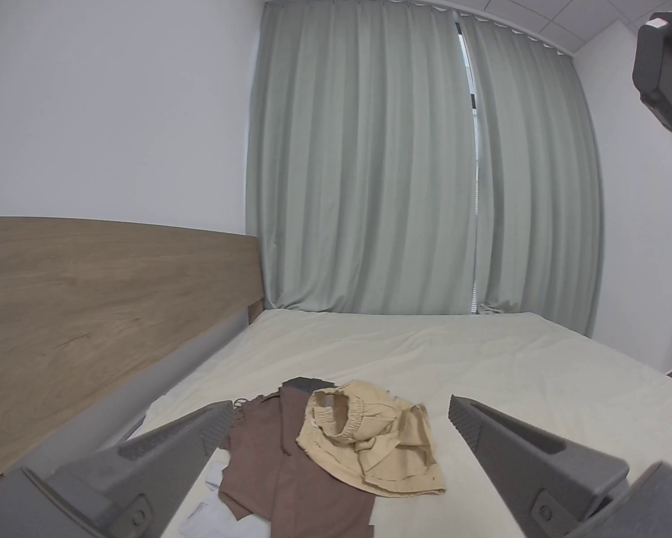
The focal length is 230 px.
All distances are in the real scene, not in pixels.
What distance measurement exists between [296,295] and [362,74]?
1.55 metres

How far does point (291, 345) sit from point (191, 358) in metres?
0.41

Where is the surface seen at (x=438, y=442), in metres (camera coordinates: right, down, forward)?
(0.230, 0.382, 0.405)

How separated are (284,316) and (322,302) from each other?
10.86 inches

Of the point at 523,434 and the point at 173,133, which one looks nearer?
the point at 523,434

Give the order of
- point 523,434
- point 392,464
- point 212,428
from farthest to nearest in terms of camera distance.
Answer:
point 392,464 → point 212,428 → point 523,434

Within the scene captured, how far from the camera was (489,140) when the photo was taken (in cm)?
132.3

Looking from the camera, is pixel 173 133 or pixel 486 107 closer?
pixel 173 133

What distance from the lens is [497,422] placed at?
0.06 m

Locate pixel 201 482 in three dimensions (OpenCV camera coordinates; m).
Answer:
(-0.231, 0.357, 0.259)

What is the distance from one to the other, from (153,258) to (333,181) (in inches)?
43.98

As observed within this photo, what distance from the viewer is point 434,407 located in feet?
1.74

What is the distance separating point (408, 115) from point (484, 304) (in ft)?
4.57

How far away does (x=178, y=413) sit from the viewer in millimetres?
442

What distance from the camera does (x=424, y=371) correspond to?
2.365 ft

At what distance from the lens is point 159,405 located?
1.480 ft

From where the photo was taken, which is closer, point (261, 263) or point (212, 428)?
point (212, 428)

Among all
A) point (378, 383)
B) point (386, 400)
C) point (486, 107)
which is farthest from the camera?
point (486, 107)

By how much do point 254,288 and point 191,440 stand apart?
134.0 centimetres

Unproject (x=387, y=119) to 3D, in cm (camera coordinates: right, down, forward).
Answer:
(32.2, -95.9, 132.3)

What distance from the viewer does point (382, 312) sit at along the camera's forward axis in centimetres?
151.9

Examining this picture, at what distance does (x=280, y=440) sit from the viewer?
1.146 feet

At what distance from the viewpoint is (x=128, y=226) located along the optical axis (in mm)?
476
